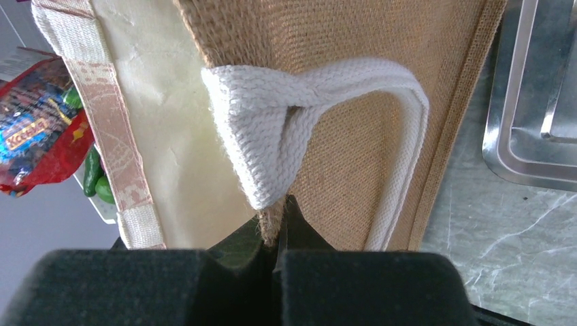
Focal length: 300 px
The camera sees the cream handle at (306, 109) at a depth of 10 centimeters.
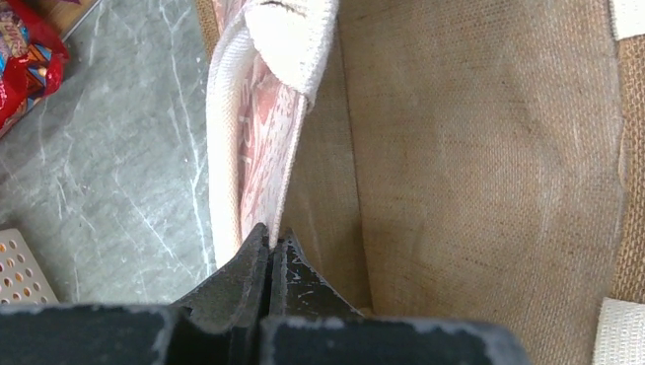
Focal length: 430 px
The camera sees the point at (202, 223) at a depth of 41 centimeters.
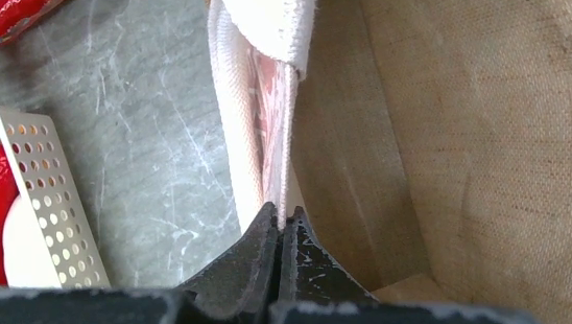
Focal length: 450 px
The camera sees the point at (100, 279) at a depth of 41 centimeters.
